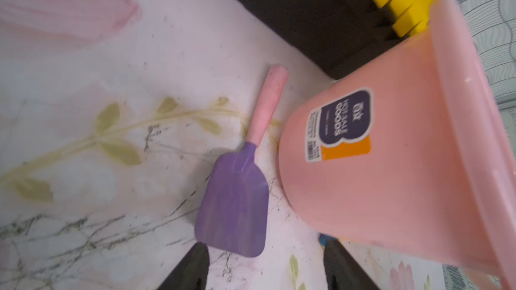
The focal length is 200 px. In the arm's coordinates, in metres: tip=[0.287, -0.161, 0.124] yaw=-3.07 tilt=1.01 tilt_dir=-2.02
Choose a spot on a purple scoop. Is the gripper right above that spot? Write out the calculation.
Purple scoop: at (233, 211)
Where the gripper would land: (190, 237)
Offset right in the image: about 0.035 m
Offset up in the image: about 0.021 m
Image right, in the arm's axes = (cos(yaw), sin(yaw)) = (cos(-3.07), sin(-3.07)) = (-0.997, -0.072)
Image up, in the arm's axes = (-sin(yaw), cos(yaw)) = (0.072, -0.997)
Move = offset right * image right + offset up * image up = 0.035 * (-0.997, -0.072) + 0.021 * (0.072, -0.997) = (-0.033, -0.023) m
Target = tip + move = (0.287, -0.161) + (-0.033, -0.023) = (0.254, -0.184) m
Length of the move = sqrt((-0.033)^2 + (-0.023)^2) = 0.040 m
Lined up (within 0.02 m)? 0.040 >= 0.02, so no
